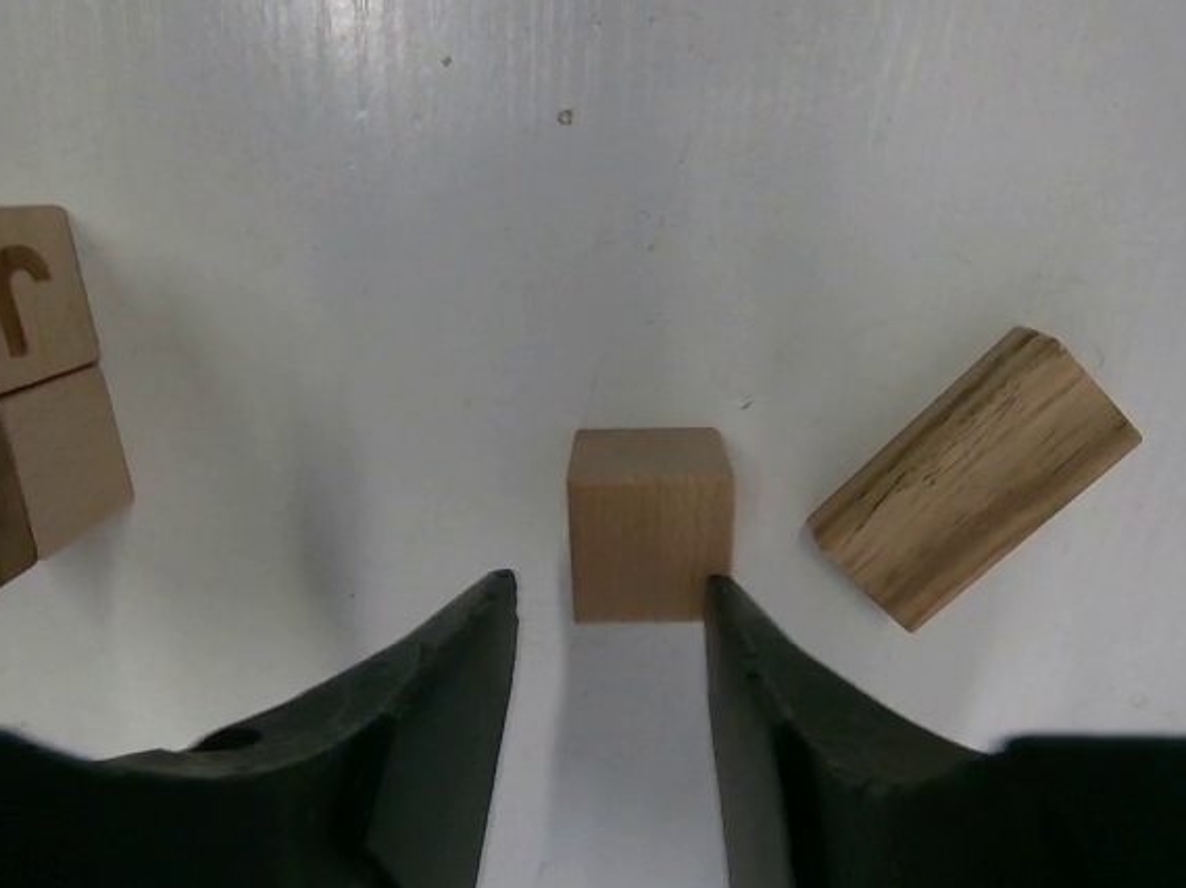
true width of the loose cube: 1 inch
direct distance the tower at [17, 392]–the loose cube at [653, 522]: 4 inches
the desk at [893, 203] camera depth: 6 inches
